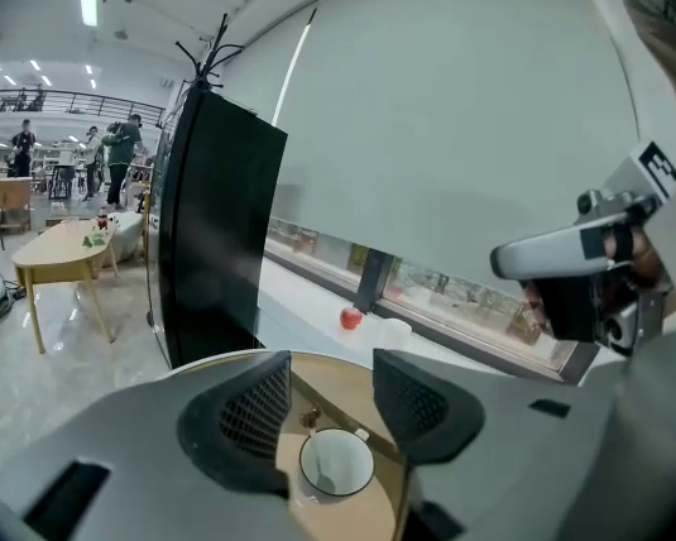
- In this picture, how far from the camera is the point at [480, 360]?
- 60 centimeters
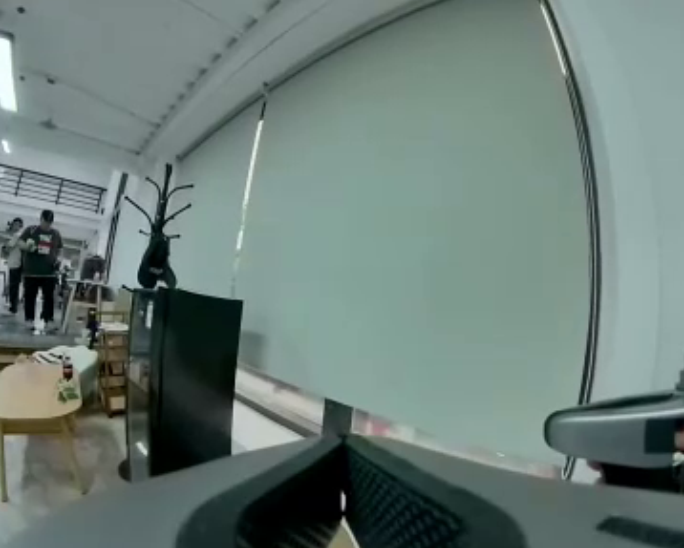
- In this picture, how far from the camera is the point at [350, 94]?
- 143 centimeters
